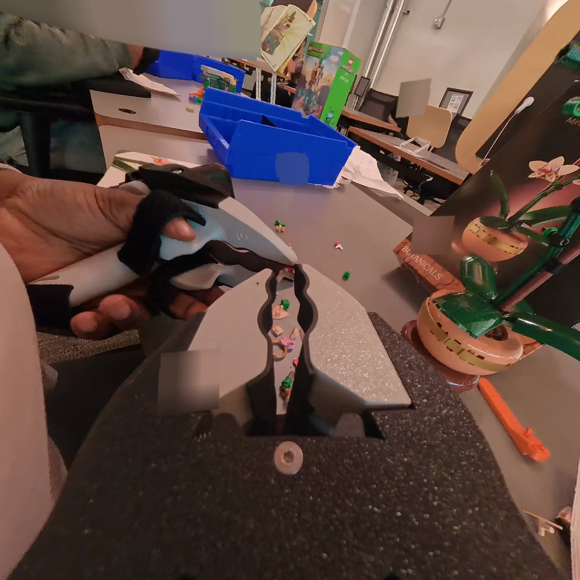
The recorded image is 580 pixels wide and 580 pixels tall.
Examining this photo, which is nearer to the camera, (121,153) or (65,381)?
(65,381)

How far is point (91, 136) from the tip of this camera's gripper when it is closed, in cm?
89.2

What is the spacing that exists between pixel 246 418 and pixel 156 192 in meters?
0.127

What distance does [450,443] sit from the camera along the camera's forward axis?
56 millimetres

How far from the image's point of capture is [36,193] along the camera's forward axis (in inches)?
5.22

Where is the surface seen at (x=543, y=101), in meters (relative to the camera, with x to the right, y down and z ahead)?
(0.345, -0.256, 0.331)

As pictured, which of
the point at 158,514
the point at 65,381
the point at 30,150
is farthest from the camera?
the point at 30,150

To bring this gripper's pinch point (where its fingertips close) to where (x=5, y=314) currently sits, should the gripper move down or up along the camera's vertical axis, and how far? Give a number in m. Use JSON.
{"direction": "down", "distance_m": 0.021}

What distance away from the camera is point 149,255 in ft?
0.461

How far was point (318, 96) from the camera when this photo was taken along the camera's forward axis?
87.0cm

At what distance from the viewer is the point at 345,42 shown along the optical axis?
15.416 ft

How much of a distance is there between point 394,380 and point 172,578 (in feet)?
0.197

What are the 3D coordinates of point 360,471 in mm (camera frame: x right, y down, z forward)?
(14, 35, 47)

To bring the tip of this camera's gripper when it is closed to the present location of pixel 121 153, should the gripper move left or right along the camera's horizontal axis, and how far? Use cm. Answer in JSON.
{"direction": "left", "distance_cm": 27.9}

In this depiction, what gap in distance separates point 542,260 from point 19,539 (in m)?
0.319

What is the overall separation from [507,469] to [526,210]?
0.853 ft

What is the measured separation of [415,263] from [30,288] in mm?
370

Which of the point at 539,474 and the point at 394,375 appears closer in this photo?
the point at 394,375

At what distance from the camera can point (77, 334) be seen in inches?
5.40

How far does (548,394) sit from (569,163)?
252mm

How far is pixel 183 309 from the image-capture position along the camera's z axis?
16.2 cm

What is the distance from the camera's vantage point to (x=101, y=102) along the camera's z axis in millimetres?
549

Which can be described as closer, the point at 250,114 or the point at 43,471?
the point at 43,471

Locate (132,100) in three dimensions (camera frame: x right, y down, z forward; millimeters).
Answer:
(-412, -494, 635)

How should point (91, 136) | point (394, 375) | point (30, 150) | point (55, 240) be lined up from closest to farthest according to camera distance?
point (394, 375), point (55, 240), point (30, 150), point (91, 136)

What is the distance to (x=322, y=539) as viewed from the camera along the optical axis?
0.040 meters

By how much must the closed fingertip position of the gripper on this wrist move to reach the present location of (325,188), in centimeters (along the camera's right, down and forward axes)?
(8.7, -23.6, 44.7)
